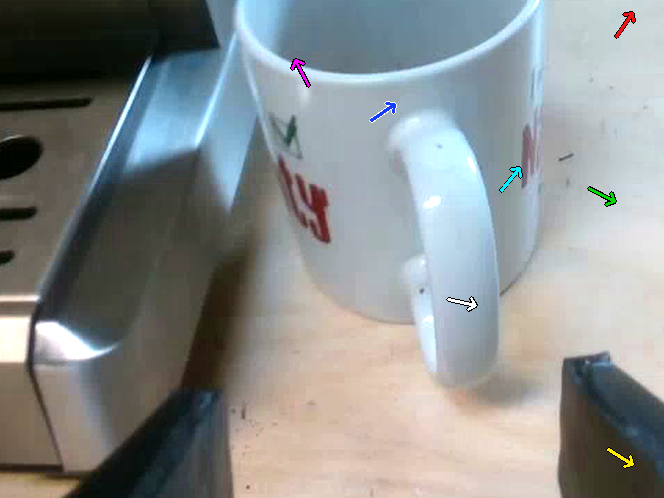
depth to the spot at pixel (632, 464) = 0.095 meters
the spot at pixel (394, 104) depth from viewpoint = 0.201 meters
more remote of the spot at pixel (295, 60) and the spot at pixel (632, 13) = The spot at pixel (632, 13)
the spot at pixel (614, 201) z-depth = 0.288 meters
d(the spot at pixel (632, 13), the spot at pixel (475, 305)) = 0.224 meters
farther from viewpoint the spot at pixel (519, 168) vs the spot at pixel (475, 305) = The spot at pixel (519, 168)
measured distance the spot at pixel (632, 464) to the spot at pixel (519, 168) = 0.150 meters
